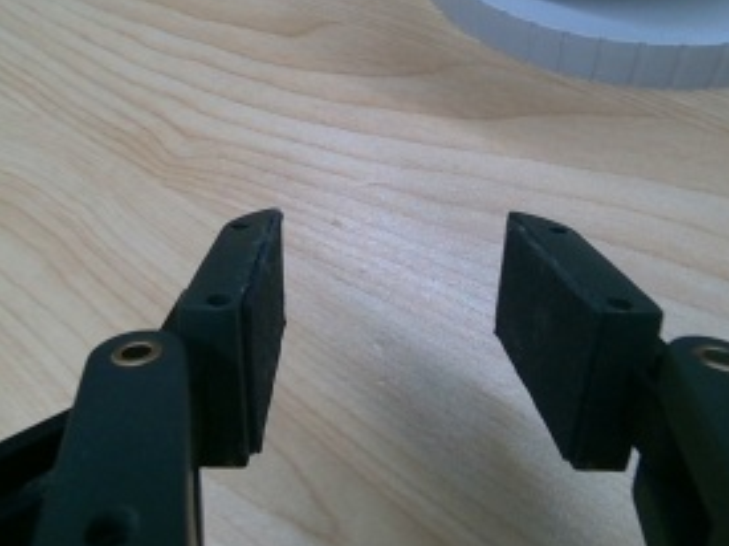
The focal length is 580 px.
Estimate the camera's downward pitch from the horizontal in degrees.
60

